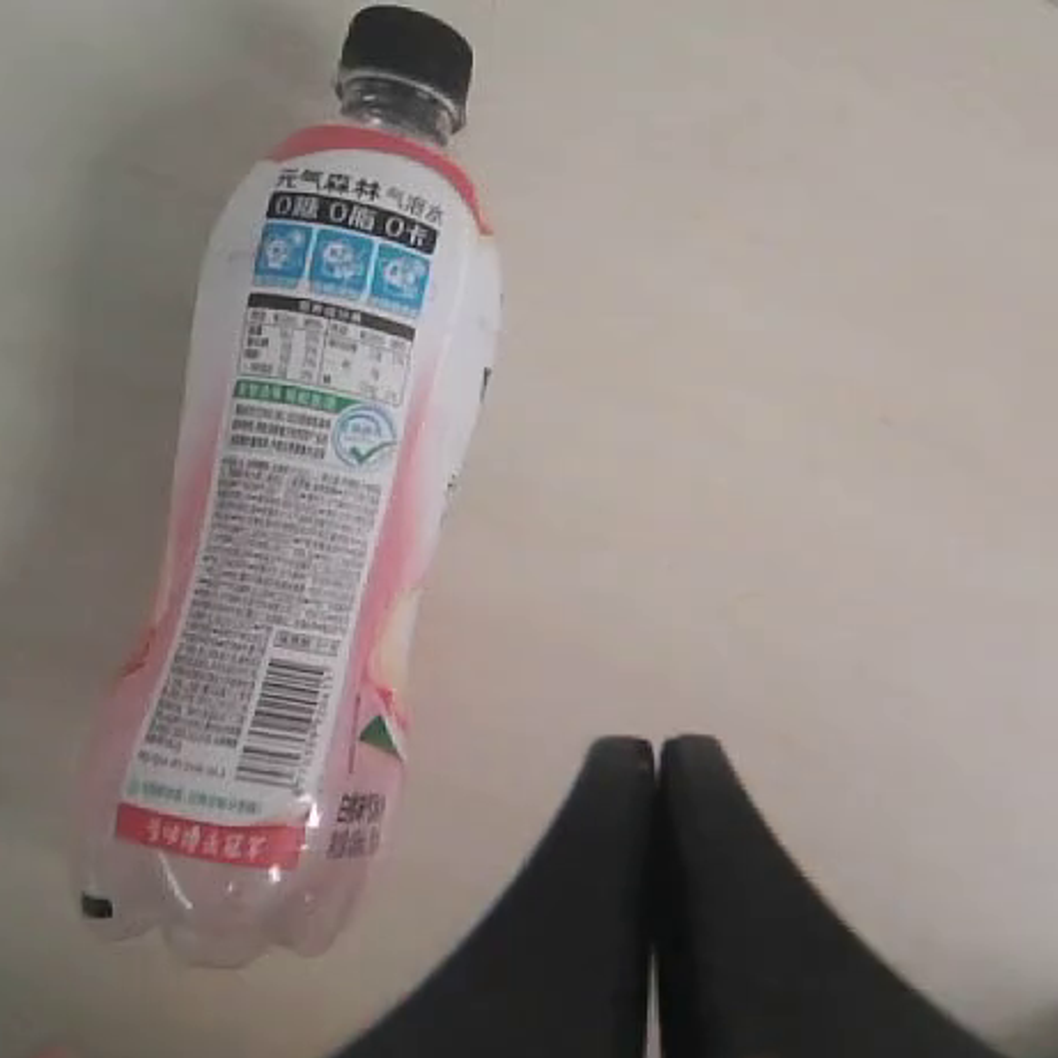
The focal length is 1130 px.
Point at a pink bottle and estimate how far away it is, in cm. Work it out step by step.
Position in the image: (297, 517)
Edge pixels: (177, 458), (441, 517)
Span in the image = √((441 - 177)² + (517 - 458)²) = 271 px
Real span ≈ 5.7 cm
Depth = focal length · real span / span in the image = 1130 · 5.7 / 271 = 23.8 cm
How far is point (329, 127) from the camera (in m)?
0.252
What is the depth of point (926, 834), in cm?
32.1
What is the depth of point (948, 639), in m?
0.328
